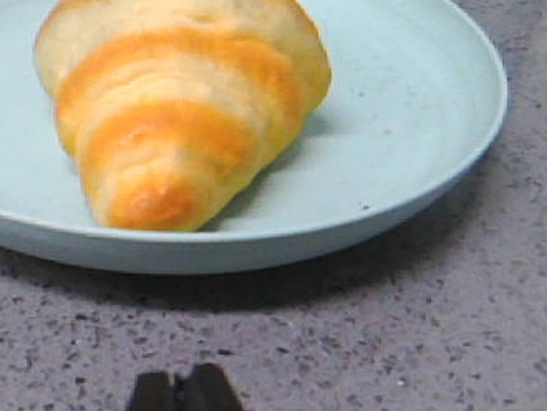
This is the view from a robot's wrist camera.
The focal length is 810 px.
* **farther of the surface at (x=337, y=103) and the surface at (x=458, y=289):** surface at (x=337, y=103)
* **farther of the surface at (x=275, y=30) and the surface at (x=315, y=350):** surface at (x=275, y=30)
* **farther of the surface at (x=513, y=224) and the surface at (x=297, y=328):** surface at (x=513, y=224)
